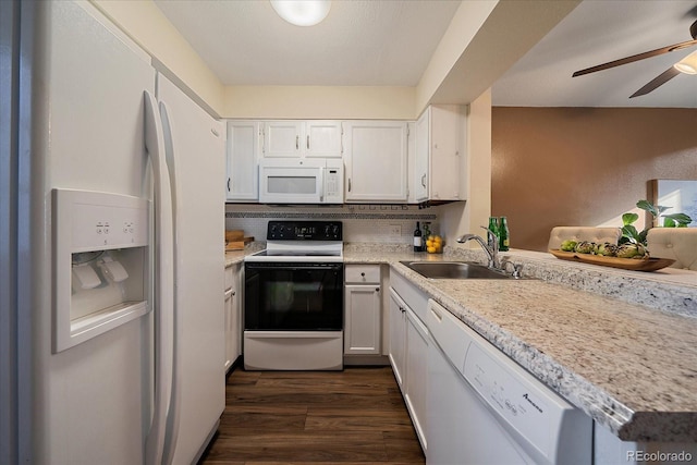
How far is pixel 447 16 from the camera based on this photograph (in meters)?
1.77

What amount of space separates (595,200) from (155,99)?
14.0 feet

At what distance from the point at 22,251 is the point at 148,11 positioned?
181 cm

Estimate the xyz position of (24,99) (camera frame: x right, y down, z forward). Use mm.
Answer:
(-597, -245, 542)

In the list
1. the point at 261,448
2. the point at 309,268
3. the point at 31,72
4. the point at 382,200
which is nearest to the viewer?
the point at 31,72

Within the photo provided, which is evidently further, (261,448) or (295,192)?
(295,192)

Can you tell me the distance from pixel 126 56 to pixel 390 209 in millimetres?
2402

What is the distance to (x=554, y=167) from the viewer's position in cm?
341

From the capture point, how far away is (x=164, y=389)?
0.85 meters

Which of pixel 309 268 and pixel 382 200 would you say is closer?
pixel 309 268

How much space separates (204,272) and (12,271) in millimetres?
739

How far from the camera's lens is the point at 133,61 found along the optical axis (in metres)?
0.80

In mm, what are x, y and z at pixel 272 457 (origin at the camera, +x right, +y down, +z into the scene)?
(-370, 1103, 1440)

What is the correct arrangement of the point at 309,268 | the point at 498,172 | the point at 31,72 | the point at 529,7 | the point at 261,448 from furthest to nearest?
the point at 498,172 > the point at 309,268 > the point at 261,448 > the point at 529,7 > the point at 31,72

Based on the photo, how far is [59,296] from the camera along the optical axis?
0.57 metres

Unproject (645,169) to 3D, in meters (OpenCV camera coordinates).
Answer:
(3.47, -0.74, 3.44)

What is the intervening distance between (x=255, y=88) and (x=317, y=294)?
6.41 feet

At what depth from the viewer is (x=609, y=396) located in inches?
15.2

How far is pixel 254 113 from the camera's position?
8.89 feet

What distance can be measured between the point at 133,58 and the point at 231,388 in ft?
6.54

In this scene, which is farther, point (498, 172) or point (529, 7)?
point (498, 172)

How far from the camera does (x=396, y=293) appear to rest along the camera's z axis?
202cm

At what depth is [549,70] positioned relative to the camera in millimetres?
2582
